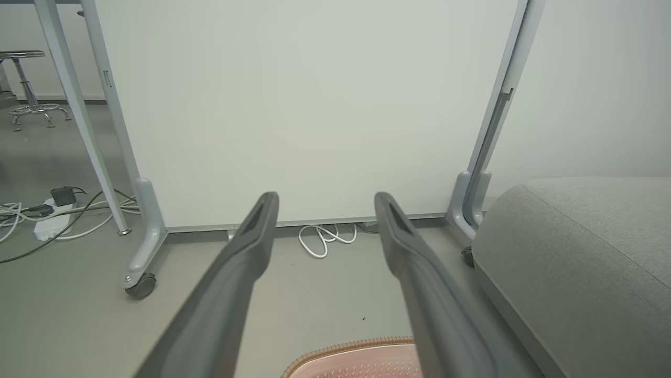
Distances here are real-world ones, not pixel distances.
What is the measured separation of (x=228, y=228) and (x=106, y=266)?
34.2cm

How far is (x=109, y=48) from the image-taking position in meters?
0.521

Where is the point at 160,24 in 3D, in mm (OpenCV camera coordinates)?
(-364, -326, 518)

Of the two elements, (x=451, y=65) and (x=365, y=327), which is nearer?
(x=365, y=327)

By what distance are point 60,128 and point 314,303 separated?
2.216 m

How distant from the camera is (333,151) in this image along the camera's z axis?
716 mm

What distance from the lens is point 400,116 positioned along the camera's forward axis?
2.293 feet

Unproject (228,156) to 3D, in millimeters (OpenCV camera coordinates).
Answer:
(-279, -64, 674)

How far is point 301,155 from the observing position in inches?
27.84

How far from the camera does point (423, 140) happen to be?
74.7cm

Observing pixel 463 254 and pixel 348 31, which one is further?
pixel 463 254

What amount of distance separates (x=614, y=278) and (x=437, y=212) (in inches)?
21.49

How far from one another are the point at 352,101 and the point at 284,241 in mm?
485

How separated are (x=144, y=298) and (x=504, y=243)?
857mm

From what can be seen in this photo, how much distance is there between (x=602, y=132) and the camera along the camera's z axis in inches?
32.52

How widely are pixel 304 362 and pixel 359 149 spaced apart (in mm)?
515

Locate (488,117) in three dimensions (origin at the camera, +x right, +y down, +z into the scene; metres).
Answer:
(0.454, -0.185, 0.747)

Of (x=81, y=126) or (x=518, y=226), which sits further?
(x=81, y=126)

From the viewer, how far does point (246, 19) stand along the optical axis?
1.768 feet

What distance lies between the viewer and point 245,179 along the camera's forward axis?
0.713 metres

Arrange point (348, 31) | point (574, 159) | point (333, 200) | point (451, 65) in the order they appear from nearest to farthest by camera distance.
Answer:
point (348, 31) < point (451, 65) < point (333, 200) < point (574, 159)

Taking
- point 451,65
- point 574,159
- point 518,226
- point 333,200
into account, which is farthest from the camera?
point 574,159

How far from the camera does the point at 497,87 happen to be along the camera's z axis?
70.8 centimetres
